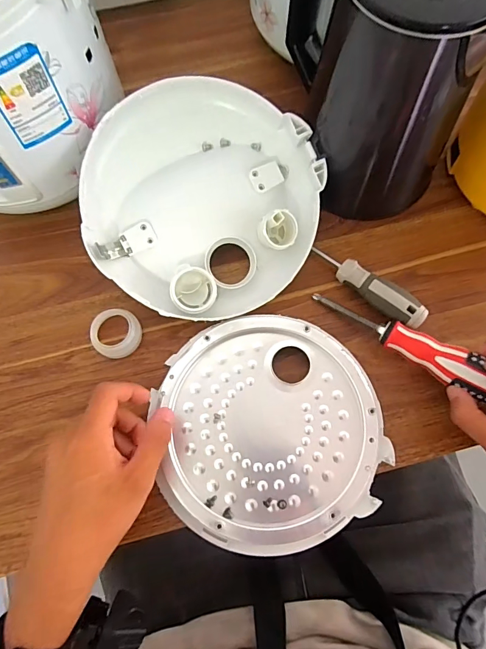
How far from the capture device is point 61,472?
256 mm

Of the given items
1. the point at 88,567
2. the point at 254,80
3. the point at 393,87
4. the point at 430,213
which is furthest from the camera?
the point at 254,80

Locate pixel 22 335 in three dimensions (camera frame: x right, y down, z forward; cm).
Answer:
(-21.0, 1.2, 37.3)

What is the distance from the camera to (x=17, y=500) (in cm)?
32.4

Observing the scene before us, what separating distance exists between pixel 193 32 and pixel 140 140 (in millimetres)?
244

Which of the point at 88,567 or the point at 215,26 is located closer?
the point at 88,567

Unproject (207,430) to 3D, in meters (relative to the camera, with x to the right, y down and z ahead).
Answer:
(-0.030, 0.092, 0.327)

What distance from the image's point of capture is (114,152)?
353 millimetres

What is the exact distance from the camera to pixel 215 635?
37.4 centimetres

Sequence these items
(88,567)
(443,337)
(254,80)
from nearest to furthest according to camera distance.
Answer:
(88,567) < (443,337) < (254,80)

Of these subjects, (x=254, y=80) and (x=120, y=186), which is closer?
(x=120, y=186)

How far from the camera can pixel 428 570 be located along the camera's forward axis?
1.334 feet

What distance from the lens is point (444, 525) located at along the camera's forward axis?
1.445 ft

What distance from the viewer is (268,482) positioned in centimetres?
31.0

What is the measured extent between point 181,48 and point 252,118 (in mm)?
208

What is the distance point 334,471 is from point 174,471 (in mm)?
131

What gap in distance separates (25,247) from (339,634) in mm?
495

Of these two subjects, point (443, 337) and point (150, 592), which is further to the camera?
point (150, 592)

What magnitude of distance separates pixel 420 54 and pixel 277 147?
0.131m

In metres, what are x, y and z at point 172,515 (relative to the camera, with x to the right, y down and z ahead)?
(-0.059, 0.161, 0.318)

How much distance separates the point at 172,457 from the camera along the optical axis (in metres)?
0.315

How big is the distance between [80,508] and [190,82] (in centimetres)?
35.3

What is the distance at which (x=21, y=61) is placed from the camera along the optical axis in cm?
27.5
